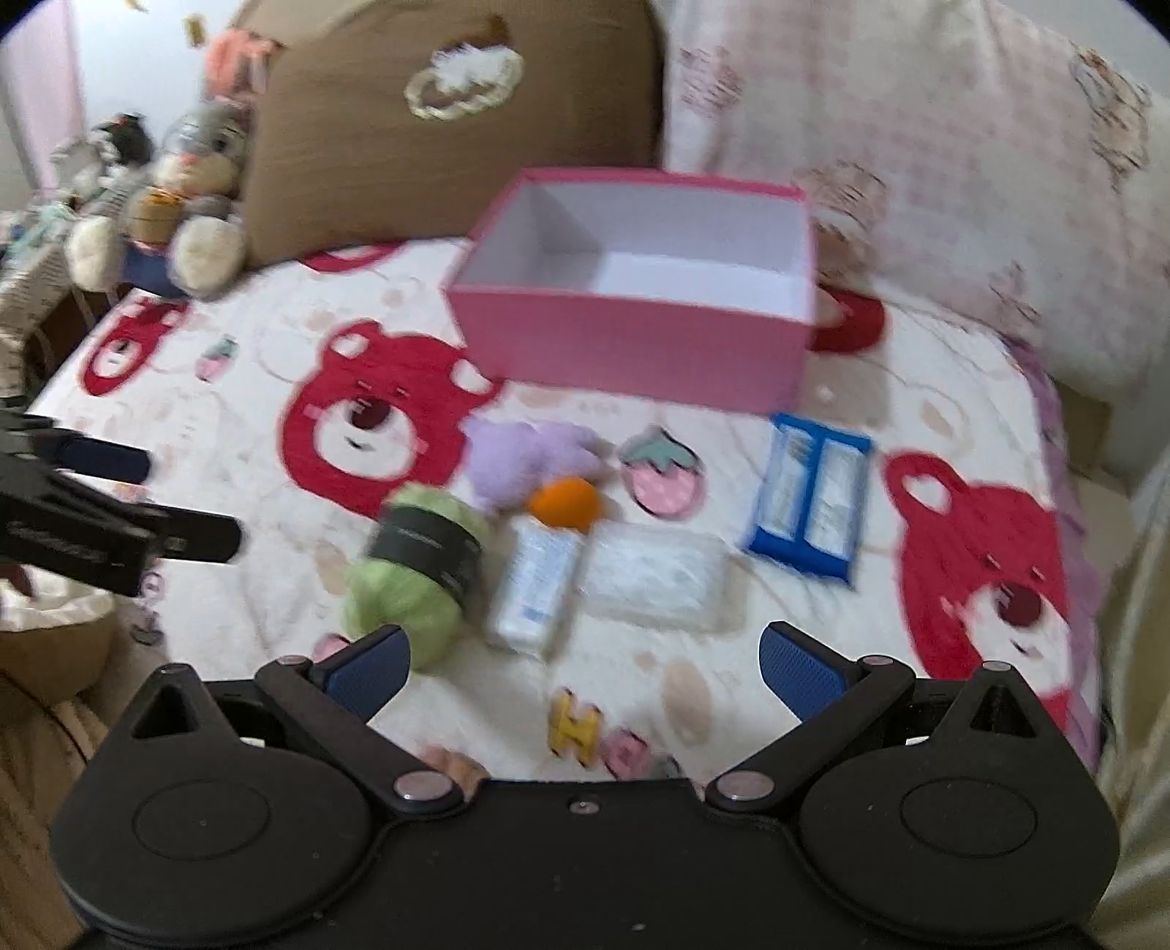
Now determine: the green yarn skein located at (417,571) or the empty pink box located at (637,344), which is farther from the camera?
The empty pink box

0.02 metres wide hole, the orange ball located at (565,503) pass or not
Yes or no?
No

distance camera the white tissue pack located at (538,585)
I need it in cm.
36.0 centimetres

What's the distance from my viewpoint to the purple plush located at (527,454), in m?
0.406 metres

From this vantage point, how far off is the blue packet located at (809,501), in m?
0.376 metres

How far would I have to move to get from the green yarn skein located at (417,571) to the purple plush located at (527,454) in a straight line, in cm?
13.2 centimetres

